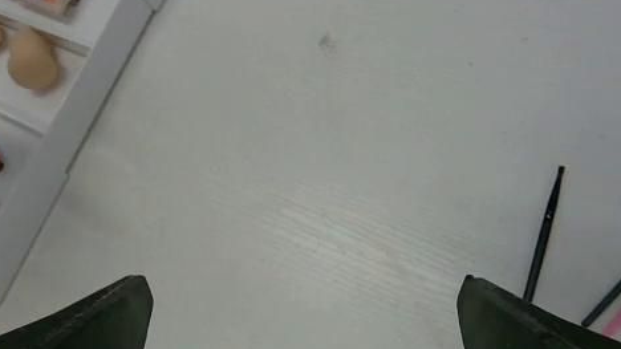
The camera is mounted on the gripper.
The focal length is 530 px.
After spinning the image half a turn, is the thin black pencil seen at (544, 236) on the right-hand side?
no

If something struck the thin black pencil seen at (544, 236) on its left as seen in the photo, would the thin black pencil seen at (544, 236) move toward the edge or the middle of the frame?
the edge

